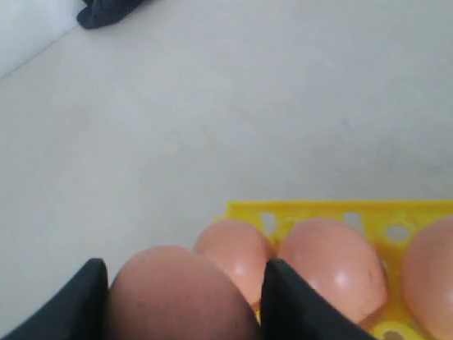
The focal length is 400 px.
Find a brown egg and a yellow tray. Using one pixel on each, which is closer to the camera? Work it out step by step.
Brown egg: at (182, 333), depth ≈ 8.5 cm
Yellow tray: at (388, 223), depth ≈ 21.1 cm
Depths: 8.5 < 21.1
Closer to the camera: brown egg
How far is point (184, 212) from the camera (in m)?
0.32
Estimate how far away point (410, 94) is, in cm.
29.4
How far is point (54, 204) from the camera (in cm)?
39.9
